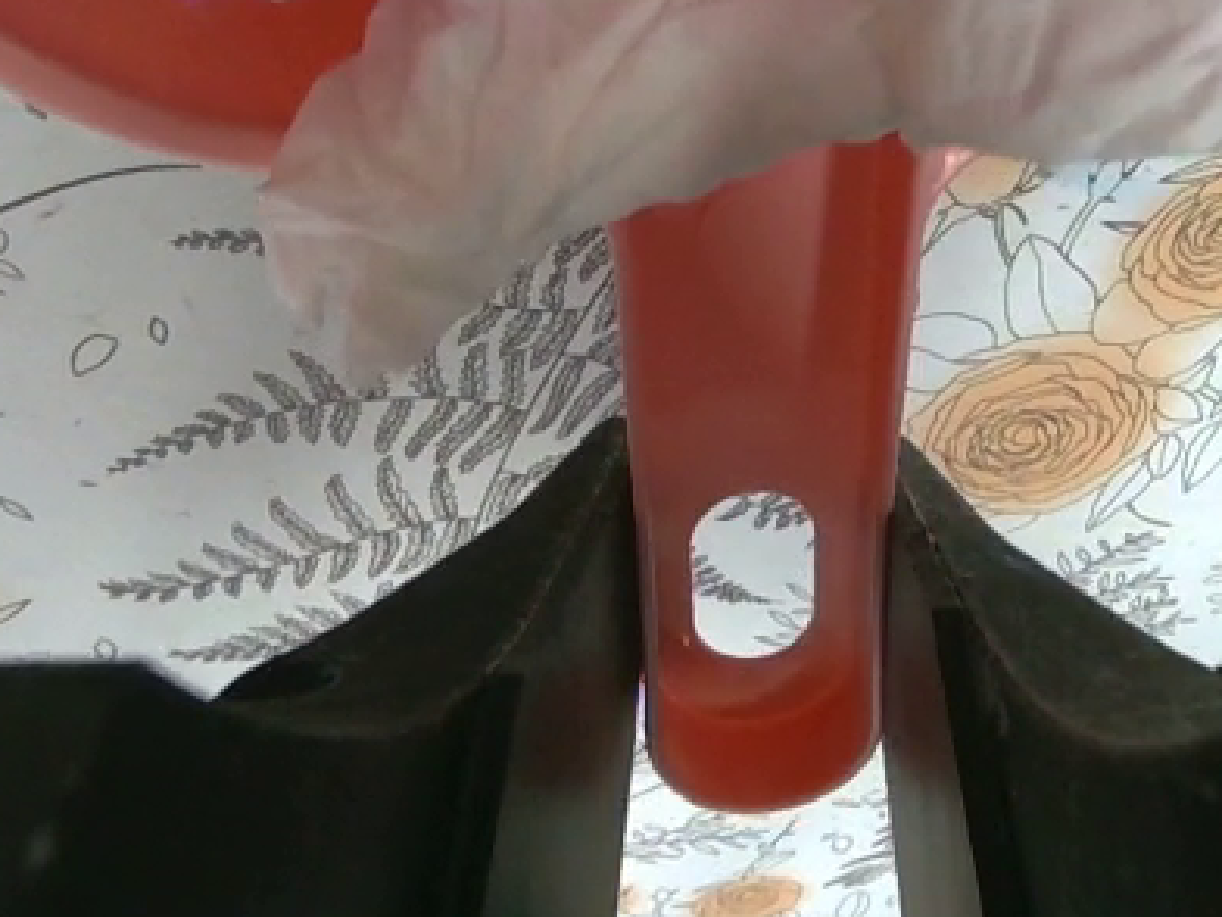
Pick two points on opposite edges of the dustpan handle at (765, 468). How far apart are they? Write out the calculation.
True span ≈ 2.5 cm
Opposite edges: (632, 454), (892, 483)
Apparent span = √((892 − 632)² + (483 − 454)²) = 262 px
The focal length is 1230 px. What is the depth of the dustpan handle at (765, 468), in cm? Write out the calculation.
Distance from the camera = focal length × true span ÷ apparent span = 1230 × 2.5 ÷ 262 = 11.7 cm
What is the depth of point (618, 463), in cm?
12.1
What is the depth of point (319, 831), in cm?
3.2
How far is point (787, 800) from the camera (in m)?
0.129
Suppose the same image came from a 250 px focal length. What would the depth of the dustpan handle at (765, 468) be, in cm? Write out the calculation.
Distance from the camera = focal length × true span ÷ apparent span = 250 × 2.5 ÷ 262 = 2.4 cm
